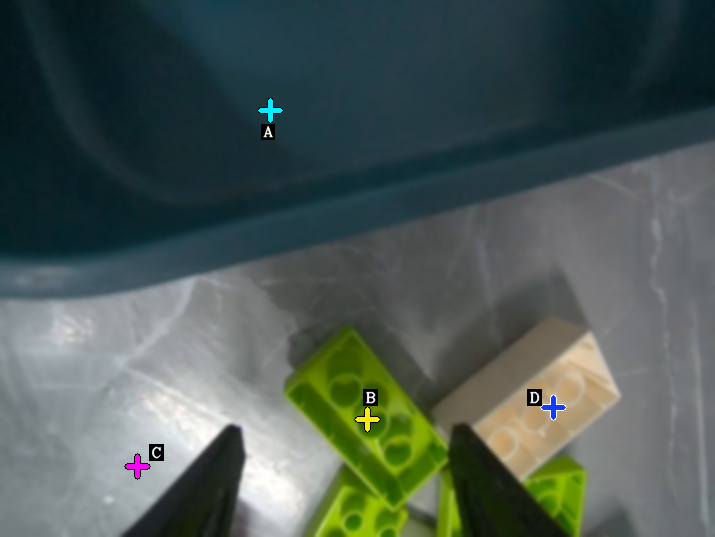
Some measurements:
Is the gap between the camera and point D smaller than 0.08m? No
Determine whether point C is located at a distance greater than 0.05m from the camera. Yes
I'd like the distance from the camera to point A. 0.098m
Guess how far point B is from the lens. 0.114m
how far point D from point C 0.157m
